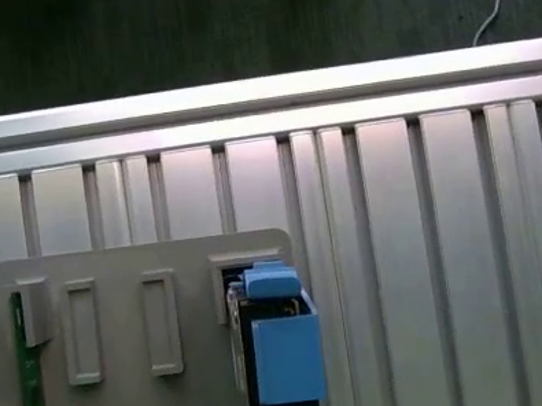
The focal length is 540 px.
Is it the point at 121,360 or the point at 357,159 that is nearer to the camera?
the point at 121,360

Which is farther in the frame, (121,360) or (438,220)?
(438,220)

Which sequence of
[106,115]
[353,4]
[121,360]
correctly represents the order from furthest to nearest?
1. [353,4]
2. [106,115]
3. [121,360]

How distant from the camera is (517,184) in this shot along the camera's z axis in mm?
343

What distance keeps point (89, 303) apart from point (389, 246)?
18.0 cm

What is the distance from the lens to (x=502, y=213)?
1.117 ft

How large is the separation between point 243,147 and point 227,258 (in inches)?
2.71

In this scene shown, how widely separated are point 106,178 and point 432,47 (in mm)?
1051

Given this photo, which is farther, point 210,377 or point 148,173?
point 148,173

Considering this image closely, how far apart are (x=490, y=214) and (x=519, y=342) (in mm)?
78

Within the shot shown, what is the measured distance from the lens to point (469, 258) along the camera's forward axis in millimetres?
336

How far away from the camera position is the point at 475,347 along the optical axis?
1.086 feet

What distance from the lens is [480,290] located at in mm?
335

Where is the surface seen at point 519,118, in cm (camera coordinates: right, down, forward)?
(15.0, -5.1, 34.7)

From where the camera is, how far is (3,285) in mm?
303

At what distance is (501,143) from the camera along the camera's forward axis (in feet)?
1.130

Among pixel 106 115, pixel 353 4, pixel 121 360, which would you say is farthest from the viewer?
pixel 353 4

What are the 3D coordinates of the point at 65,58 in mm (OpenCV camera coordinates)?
(-443, -312, 1144)

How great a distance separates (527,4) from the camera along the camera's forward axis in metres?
1.251

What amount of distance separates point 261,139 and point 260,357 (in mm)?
191

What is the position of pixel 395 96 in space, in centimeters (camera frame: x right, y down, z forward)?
(7.5, -6.4, 34.1)

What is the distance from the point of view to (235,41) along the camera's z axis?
1.179 metres

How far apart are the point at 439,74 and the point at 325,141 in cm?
8.1
